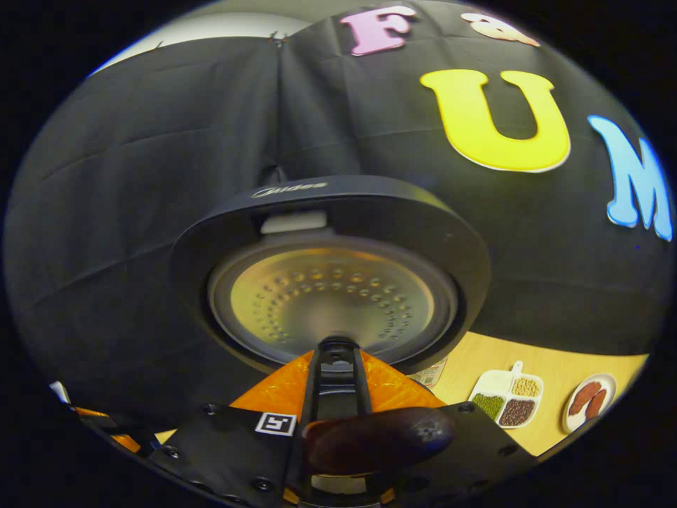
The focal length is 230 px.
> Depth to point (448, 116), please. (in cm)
That's 36.7 centimetres.
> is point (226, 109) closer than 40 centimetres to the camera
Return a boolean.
False
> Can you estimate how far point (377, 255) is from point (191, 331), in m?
Approximately 0.797 metres.
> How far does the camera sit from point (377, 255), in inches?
Somewhere near 4.6 inches.
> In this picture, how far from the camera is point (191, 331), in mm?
Roughly 627 millimetres.
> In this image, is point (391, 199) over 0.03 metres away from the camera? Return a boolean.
True
